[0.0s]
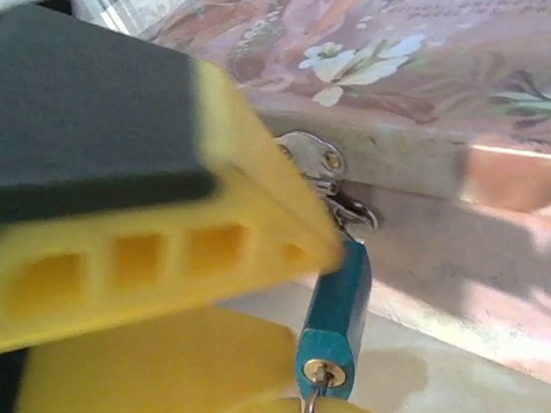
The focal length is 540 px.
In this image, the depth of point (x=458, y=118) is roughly 4 inches.
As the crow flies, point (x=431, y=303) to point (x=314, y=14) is 4 inches.
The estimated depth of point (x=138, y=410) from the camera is 4 inches.
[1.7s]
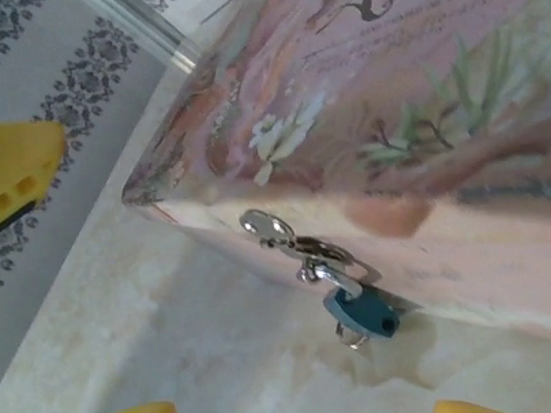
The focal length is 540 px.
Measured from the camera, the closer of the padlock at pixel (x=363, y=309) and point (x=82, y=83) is the padlock at pixel (x=363, y=309).
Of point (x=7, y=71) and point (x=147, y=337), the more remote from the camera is point (x=7, y=71).
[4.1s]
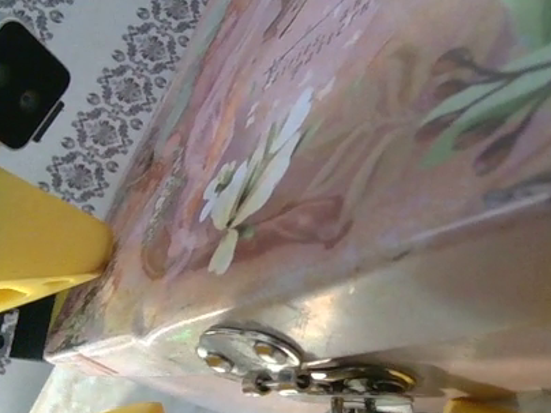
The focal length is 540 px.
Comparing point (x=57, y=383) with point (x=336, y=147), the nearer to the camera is point (x=336, y=147).
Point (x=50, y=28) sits 25 inches from the camera.
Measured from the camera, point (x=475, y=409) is 3 inches away.
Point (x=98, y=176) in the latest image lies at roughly 26 inches from the camera.
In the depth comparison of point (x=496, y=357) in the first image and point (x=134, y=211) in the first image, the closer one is point (x=134, y=211) in the first image.
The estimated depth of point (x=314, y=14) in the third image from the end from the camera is 6 inches.
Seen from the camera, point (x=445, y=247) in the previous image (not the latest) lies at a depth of 5 inches.
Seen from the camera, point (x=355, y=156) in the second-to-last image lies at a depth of 5 inches.
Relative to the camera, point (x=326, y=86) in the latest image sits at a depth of 3 inches.
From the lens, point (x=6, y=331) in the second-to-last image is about 25 inches away.
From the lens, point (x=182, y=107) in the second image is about 10 inches away.
